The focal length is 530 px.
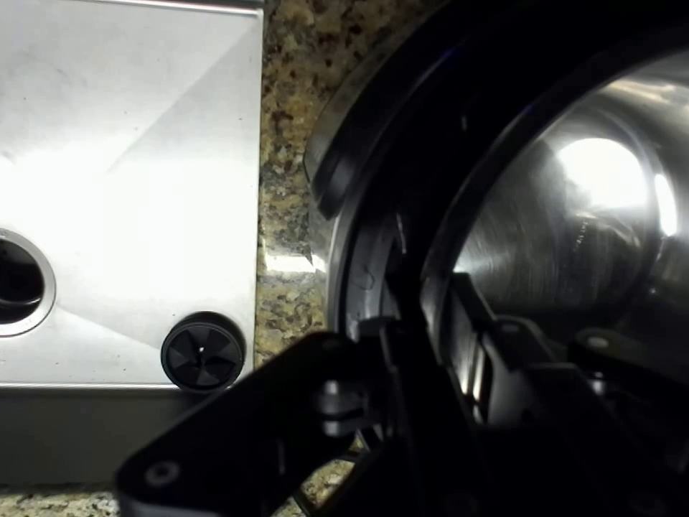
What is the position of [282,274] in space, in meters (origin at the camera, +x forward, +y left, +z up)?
(0.376, 0.045, -0.012)

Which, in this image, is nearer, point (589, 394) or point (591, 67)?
point (589, 394)

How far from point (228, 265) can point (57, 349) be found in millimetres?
200

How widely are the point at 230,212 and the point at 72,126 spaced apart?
0.160m

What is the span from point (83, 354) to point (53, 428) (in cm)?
8.1

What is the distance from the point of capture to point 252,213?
51.5 centimetres

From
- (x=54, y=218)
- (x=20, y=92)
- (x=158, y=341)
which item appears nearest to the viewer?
(x=20, y=92)

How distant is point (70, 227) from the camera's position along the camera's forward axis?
507mm

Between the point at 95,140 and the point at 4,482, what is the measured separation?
0.299 metres

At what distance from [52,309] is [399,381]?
0.527m

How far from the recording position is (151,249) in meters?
0.520

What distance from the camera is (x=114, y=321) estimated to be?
0.539 m

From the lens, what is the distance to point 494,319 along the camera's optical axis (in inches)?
5.58

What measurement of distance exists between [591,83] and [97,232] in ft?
1.549

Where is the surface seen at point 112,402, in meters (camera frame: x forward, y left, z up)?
(0.537, 0.239, -0.148)

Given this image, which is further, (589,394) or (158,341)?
(158,341)

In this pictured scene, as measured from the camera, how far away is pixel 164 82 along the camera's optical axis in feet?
1.554

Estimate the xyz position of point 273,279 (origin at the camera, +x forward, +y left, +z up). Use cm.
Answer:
(37.7, 5.1, -1.5)

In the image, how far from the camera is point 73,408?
1.711 feet

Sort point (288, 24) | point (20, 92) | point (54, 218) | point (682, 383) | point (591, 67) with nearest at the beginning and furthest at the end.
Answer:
point (682, 383) → point (591, 67) → point (288, 24) → point (20, 92) → point (54, 218)

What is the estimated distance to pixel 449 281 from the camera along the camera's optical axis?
0.557 feet

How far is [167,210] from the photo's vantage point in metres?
0.510
